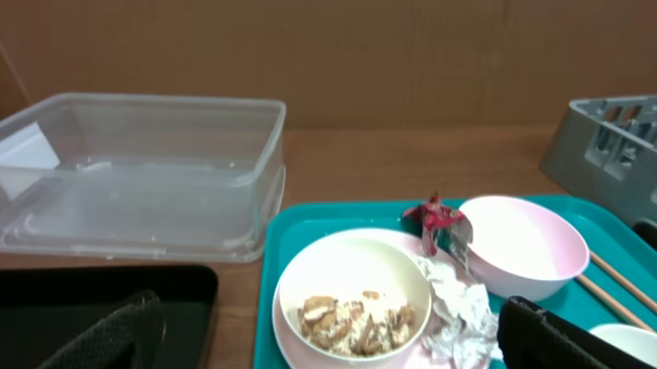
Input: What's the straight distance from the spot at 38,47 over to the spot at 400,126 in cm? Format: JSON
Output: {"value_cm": 60.2}
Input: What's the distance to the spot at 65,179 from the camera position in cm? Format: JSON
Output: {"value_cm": 33.1}
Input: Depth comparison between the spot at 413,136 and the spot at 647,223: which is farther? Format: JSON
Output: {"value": "spot at 413,136"}
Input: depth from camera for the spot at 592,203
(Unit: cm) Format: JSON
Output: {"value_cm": 44.0}
